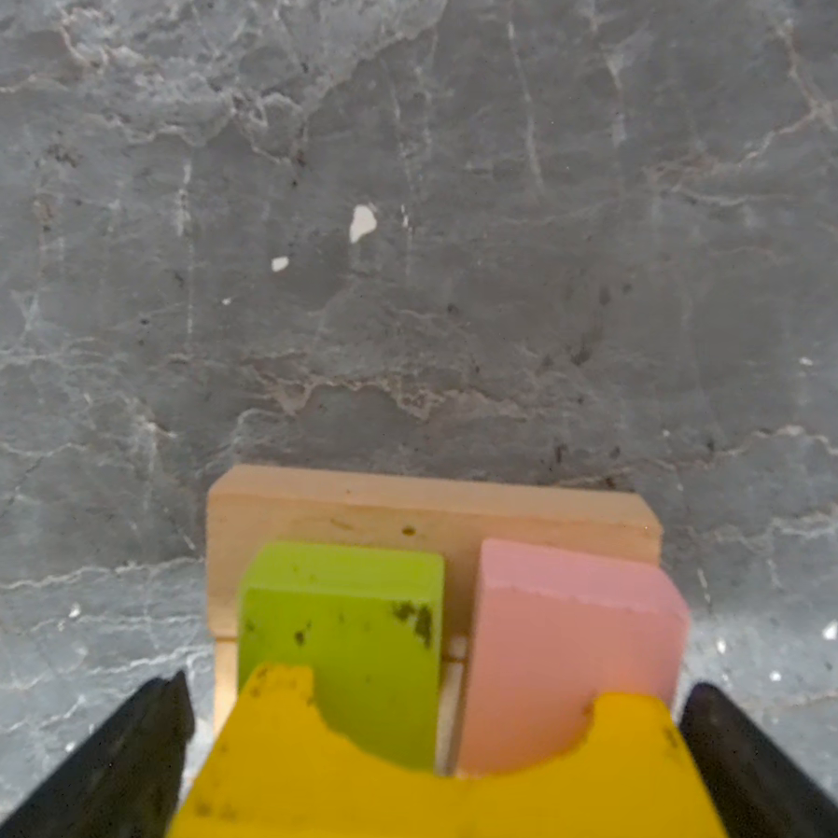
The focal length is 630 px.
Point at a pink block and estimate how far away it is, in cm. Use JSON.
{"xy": [579, 628], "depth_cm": 8.7}
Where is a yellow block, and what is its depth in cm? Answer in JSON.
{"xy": [305, 823], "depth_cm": 6.4}
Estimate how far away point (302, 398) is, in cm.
11.6
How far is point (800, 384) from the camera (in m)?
0.110
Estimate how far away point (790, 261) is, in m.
0.108
